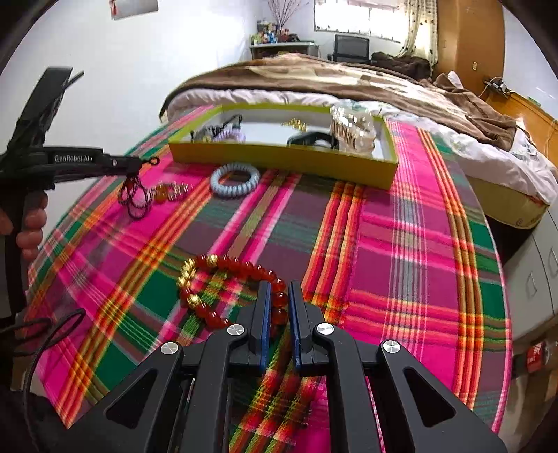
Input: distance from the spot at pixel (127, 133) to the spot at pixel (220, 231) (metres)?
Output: 1.481 meters
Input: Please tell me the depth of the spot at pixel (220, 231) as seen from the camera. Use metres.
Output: 0.176 meters
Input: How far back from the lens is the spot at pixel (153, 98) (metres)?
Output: 1.143 meters
